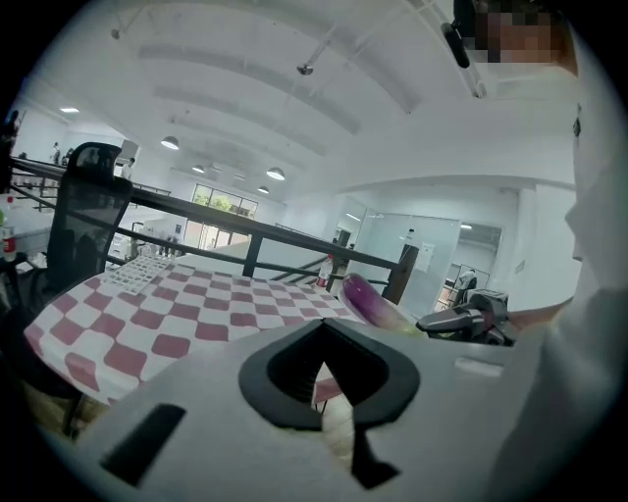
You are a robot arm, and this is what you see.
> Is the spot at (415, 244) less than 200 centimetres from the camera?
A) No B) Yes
A
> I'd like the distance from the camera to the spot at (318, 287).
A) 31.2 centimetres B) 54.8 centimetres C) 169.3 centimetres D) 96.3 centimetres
D
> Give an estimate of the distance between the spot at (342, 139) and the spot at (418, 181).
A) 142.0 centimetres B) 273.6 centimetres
B
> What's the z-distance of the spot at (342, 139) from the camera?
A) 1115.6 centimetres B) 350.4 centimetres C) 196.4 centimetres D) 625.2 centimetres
B
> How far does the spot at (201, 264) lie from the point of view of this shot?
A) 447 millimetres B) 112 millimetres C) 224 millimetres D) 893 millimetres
D
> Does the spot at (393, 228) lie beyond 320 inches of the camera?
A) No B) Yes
A
